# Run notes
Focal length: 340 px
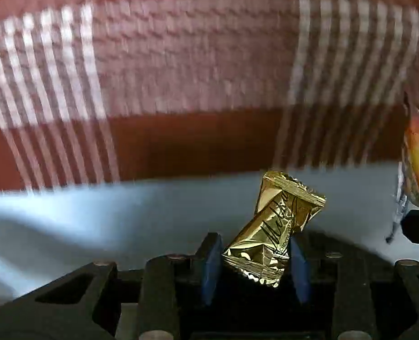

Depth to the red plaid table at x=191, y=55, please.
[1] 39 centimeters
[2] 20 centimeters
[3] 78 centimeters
[2]
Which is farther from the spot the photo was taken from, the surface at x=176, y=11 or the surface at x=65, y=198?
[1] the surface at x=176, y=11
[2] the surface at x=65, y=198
[2]
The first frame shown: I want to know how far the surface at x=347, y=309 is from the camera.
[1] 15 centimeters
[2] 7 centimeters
[2]
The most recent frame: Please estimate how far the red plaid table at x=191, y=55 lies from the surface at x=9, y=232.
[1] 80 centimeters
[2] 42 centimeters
[2]
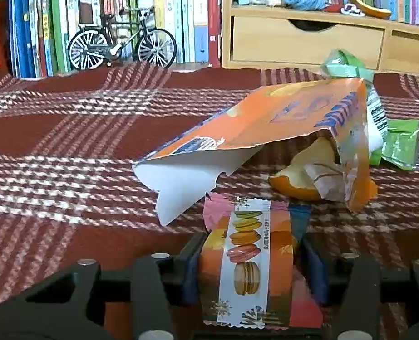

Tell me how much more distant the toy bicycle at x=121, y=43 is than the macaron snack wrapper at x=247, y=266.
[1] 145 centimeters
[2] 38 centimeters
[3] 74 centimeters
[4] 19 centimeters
[2]
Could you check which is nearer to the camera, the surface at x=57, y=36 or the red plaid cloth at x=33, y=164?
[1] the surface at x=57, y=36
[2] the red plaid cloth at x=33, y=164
[2]
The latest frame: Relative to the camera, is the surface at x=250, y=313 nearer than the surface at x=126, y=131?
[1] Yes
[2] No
[1]
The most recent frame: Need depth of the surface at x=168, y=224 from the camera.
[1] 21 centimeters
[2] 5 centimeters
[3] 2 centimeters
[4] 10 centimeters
[1]
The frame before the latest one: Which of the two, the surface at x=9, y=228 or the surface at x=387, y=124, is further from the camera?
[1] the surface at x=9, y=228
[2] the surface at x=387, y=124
[1]
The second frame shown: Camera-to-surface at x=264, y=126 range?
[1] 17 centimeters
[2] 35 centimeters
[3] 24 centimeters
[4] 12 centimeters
[1]
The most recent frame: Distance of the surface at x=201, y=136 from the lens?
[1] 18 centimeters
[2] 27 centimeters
[1]
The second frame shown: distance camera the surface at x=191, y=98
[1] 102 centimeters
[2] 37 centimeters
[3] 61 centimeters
[2]
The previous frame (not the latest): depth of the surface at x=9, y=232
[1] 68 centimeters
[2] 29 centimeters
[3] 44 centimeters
[3]
